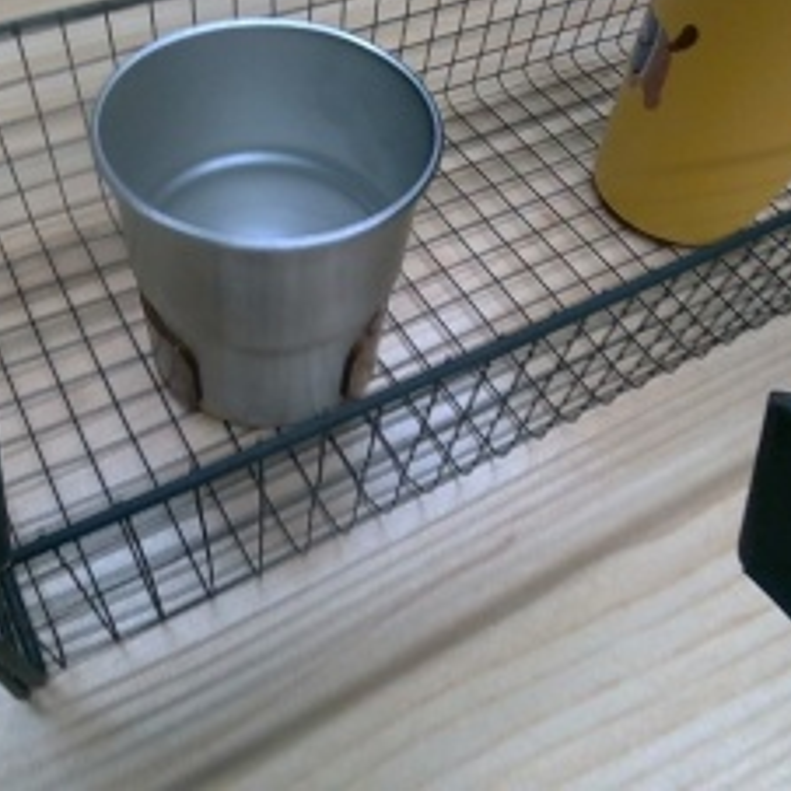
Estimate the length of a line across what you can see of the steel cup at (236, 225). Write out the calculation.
Physical size ≈ 10.5 cm
Edges: (180, 399), (303, 23)
Size in the image = √((303 − 180)² + (399 − 23)²) = 396 px
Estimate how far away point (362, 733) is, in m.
0.181
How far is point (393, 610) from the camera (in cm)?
19.7
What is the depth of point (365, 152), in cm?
21.0
